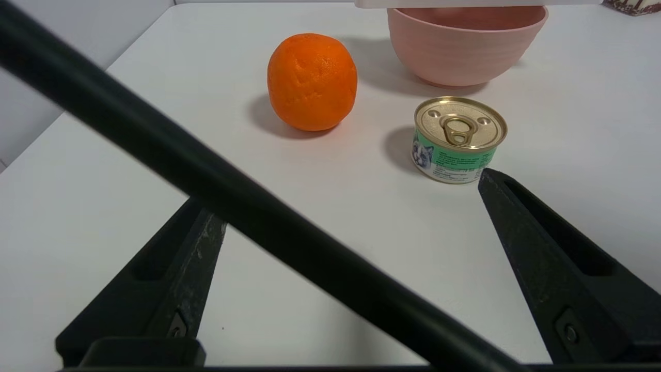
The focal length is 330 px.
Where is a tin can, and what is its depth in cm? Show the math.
Location: (460, 125)
Edge pixels: (415, 137), (498, 144)
Size in pixels = sqrt((498 - 415)**2 + (144 - 137)**2) = 83 px
Actual size ~ 5.6 cm
Depth = focal length * actual size / size in pixels = 330 * 5.6 / 83 = 22.3 cm
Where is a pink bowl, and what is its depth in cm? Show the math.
Location: (457, 44)
Edge pixels: (394, 48), (528, 46)
Size in pixels = sqrt((528 - 394)**2 + (48 - 46)**2) = 134 px
Actual size ~ 11.6 cm
Depth = focal length * actual size / size in pixels = 330 * 11.6 / 134 = 28.6 cm
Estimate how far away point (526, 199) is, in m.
0.102
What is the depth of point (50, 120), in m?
0.321
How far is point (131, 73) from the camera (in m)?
0.373
